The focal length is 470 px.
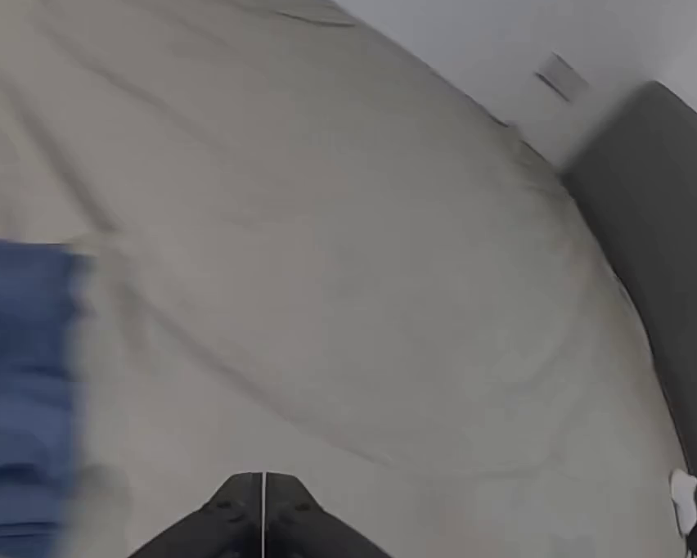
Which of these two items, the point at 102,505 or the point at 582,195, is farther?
the point at 582,195

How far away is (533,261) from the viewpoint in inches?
34.40

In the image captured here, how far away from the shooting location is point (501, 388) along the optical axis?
54.6 cm

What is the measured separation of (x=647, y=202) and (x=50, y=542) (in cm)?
146.2

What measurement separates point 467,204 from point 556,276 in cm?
26.3

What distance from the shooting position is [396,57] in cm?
119.1

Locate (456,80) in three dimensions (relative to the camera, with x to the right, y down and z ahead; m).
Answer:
(0.357, -0.617, 1.369)

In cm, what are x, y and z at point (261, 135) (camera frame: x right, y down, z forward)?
(-10.5, -17.9, 55.3)

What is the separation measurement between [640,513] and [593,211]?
0.980 meters

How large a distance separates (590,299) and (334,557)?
106.8 centimetres

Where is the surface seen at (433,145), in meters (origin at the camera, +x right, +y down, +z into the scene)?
(0.177, -0.267, 0.909)

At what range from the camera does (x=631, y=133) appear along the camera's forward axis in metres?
1.308

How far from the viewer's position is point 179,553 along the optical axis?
70mm

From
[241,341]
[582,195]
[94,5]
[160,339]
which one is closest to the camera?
[160,339]

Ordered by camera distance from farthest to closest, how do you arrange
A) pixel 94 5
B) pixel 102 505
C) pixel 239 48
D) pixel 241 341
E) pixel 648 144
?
pixel 648 144, pixel 239 48, pixel 94 5, pixel 241 341, pixel 102 505

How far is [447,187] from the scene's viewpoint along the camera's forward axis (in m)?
0.810

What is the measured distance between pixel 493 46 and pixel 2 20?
1.295 m

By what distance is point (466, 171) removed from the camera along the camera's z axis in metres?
0.928

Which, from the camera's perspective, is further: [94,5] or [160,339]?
[94,5]

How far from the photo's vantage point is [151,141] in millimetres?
426

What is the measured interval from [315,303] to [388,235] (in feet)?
0.621

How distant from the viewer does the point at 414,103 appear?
1.013 m

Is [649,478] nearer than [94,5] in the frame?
No
